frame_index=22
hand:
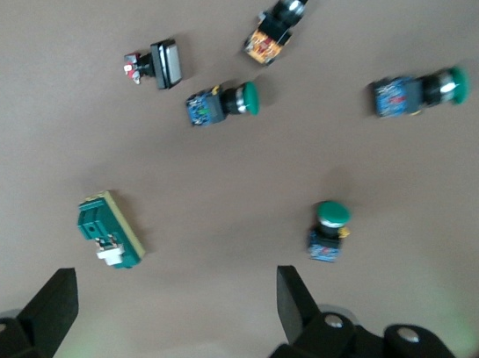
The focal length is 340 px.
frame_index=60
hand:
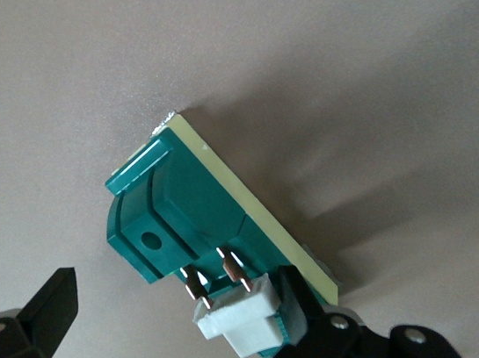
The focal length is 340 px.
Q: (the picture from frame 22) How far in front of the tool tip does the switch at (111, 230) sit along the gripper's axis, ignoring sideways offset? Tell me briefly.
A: 305 millimeters or so.
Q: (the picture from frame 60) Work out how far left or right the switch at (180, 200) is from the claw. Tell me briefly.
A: About 3 millimeters right, I think.
